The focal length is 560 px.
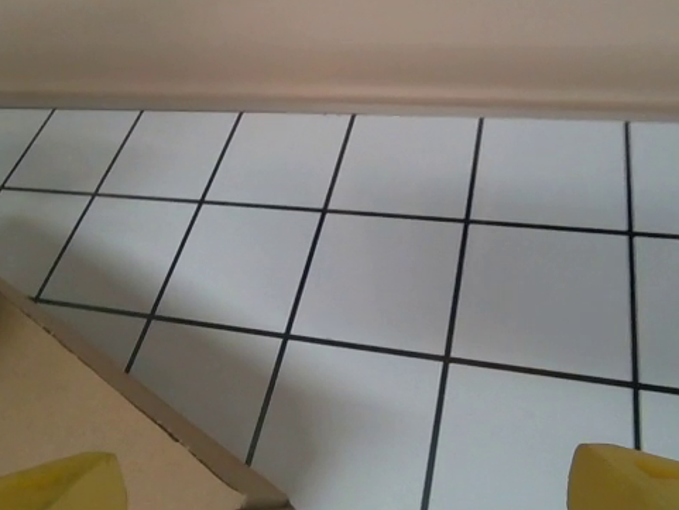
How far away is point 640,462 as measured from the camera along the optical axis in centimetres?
8.1

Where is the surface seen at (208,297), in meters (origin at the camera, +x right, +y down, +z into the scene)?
(-0.089, 0.029, 0.378)

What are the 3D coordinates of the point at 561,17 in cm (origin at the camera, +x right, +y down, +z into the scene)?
(14.9, -16.0, 38.1)

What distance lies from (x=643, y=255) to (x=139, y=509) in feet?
1.036

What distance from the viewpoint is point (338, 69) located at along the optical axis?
45.9 cm

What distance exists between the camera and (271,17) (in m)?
0.436

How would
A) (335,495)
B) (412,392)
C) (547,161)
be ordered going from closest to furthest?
1. (335,495)
2. (412,392)
3. (547,161)

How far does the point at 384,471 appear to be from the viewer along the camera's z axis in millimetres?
293

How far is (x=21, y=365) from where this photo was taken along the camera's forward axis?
32.4 centimetres

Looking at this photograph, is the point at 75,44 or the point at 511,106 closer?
the point at 511,106

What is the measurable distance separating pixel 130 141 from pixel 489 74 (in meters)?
0.304

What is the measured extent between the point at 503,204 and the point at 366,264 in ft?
0.332

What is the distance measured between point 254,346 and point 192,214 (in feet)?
0.426

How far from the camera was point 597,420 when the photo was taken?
0.289 m

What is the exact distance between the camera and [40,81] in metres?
0.559

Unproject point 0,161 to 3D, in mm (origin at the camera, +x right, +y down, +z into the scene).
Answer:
(-310, -85, 505)

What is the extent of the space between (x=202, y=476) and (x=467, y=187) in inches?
9.95

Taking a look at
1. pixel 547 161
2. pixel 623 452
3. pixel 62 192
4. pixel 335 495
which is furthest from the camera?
pixel 62 192

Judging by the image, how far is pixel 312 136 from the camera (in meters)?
0.447

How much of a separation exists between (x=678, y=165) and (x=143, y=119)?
1.392ft

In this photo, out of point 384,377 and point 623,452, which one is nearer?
point 623,452

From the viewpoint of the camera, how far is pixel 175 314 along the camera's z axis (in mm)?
375
